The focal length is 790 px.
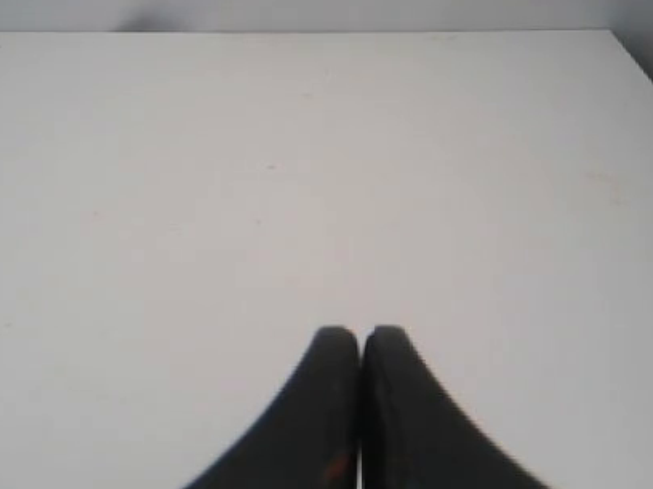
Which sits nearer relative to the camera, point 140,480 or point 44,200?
point 140,480

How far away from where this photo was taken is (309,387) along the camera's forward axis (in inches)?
3.80

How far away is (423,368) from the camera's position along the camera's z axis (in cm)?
10.3

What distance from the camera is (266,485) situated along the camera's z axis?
0.075 m

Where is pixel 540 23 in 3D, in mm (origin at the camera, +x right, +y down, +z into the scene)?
(190, -197, 689)

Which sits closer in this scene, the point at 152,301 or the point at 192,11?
the point at 152,301

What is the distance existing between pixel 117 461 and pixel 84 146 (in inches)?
10.58

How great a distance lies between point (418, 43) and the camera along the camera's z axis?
26.64 inches

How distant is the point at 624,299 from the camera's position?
0.403 metres

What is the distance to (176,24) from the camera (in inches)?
27.31

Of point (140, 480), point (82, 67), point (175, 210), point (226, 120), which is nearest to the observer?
point (140, 480)

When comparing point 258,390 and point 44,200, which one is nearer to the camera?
point 258,390

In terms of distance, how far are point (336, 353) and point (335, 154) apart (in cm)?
42.2

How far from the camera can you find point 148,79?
617 mm

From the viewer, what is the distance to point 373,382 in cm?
9.9

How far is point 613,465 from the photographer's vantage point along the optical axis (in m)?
0.321

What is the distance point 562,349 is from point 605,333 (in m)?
0.026

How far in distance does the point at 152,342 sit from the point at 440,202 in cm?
19.3

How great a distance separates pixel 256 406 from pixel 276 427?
265 mm

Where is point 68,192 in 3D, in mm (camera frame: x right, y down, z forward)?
(-157, -32, 485)

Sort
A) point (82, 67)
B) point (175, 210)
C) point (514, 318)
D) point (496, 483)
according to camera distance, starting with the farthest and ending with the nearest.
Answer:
point (82, 67)
point (175, 210)
point (514, 318)
point (496, 483)

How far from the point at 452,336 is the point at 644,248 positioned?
136 millimetres

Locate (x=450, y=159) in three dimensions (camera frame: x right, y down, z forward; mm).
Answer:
(82, -57, 516)
